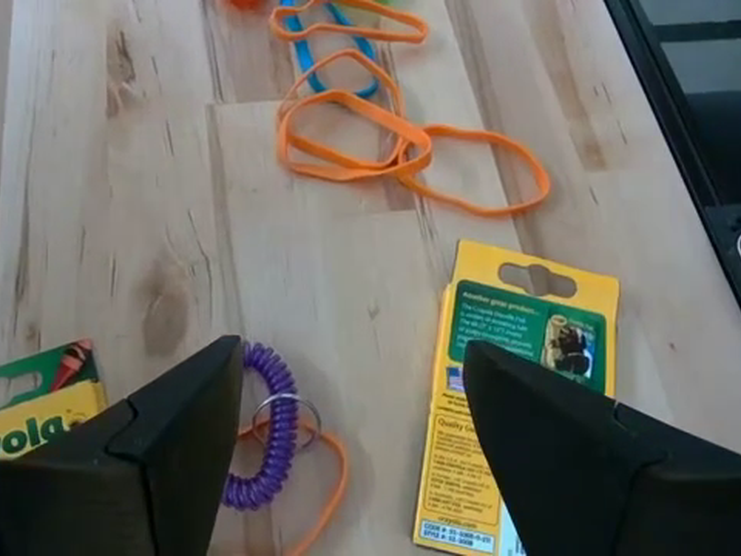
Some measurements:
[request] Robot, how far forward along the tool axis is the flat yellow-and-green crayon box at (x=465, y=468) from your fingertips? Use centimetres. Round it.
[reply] Approximately 5 cm.
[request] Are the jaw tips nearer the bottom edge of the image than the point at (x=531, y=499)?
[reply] No.
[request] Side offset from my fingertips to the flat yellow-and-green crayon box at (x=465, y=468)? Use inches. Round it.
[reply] 2 in right or so.
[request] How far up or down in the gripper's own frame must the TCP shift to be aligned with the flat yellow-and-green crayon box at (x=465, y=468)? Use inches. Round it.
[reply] Move 3 in down.
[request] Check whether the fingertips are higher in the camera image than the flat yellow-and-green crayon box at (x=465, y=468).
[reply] Yes.
